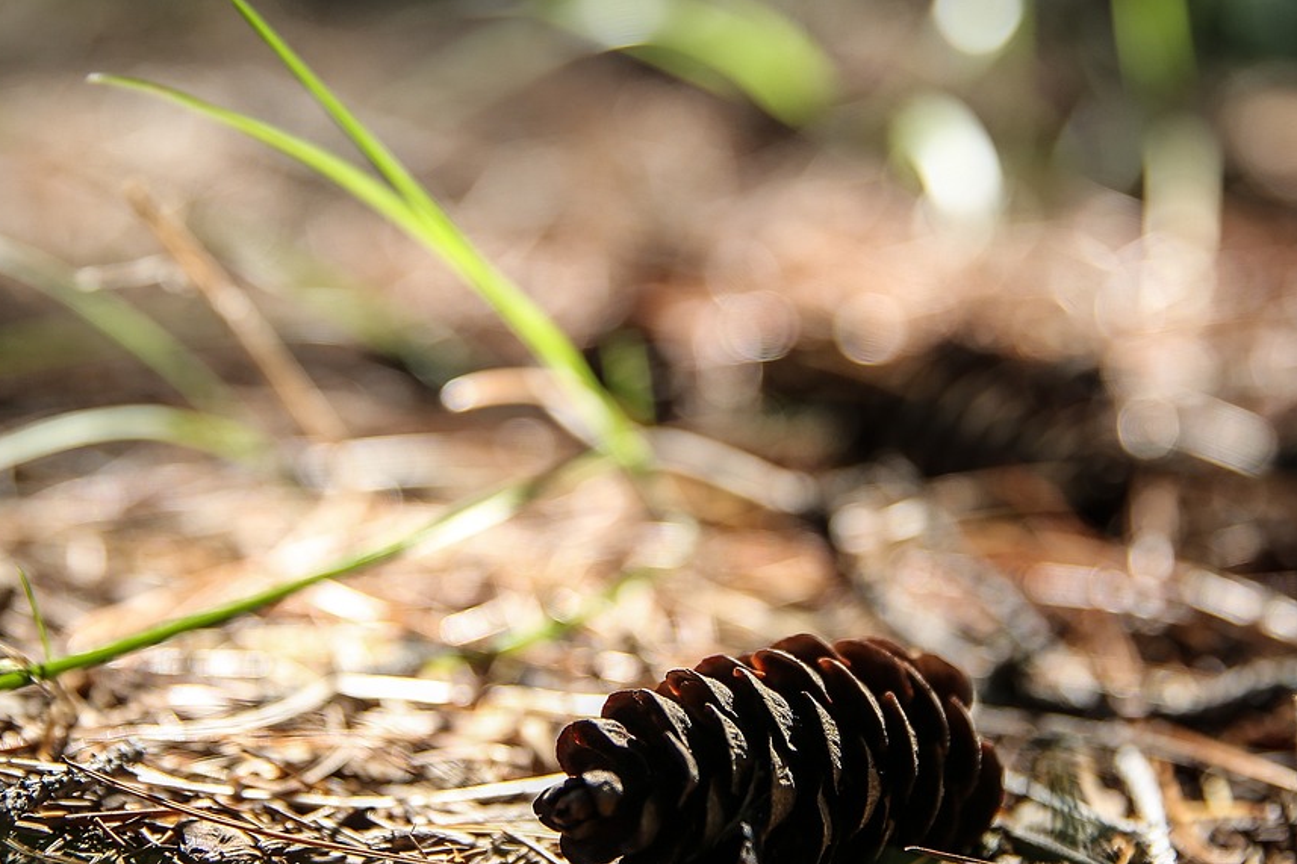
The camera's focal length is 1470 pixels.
Now find how far the pine cone at column 777, row 764 is from the blade of grass in sunlight at column 150, row 637. (Unit: inches) Roughly is fine. Digits only.

3

Now find how far the point at column 848, row 724 is from the point at column 439, row 683. (Unit: inches) Roughly is fine. Digits only.

3

Now find how far the point at column 772, row 770 is from the point at column 1216, row 708. (Unit: inches) Roughly is fine. Digits only.

4

From this vantage point, how far off is the blade of grass in sunlight at column 150, row 637? (Unit: inches) Roughly is fine. Digits only.

6

